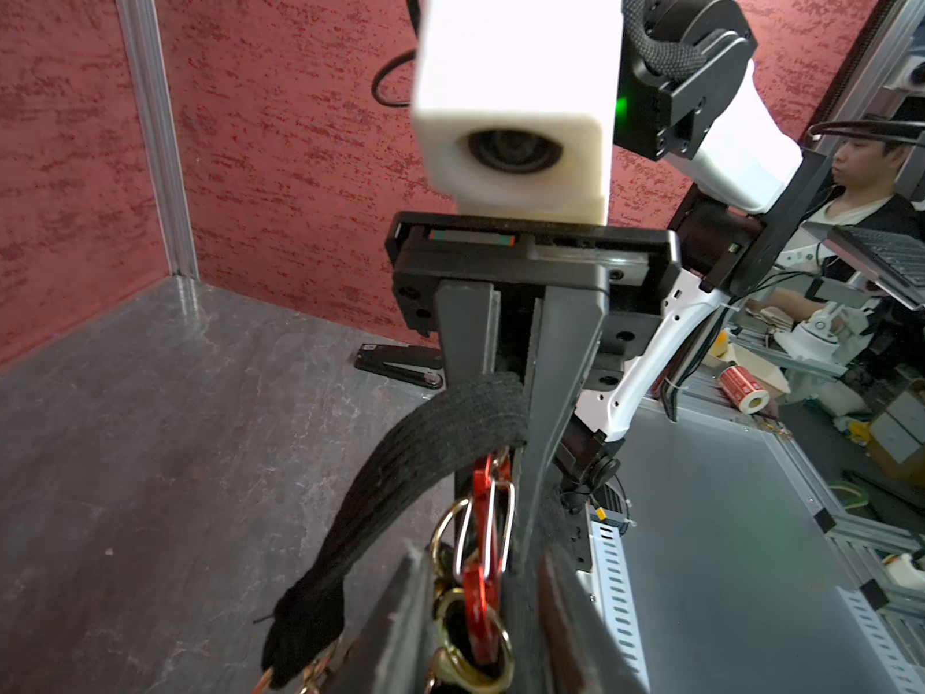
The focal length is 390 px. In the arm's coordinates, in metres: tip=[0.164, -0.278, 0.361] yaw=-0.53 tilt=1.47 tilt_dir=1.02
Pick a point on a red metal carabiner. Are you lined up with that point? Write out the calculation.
Red metal carabiner: at (480, 493)
Going straight down, the gripper lands: below the image
Error right in the image ≈ -0.002 m
Error up in the image ≈ 0.015 m
Image right, in the arm's axes = (cos(yaw), sin(yaw)) = (cos(-0.53), sin(-0.53)) = (0.863, -0.506)
Image up, in the arm's axes = (-sin(yaw), cos(yaw)) = (0.506, 0.863)
Move = error right × image right + error up × image up = -0.002 × (0.863, -0.506) + 0.015 × (0.506, 0.863) = (0.006, 0.014) m
Goal = tip + move = (0.164, -0.278) + (0.006, 0.014) = (0.170, -0.264) m
Length of the move = √(0.006² + 0.014²) = 0.015 m
Lined up (within 0.02 m)? 0.015 < 0.02, so yes
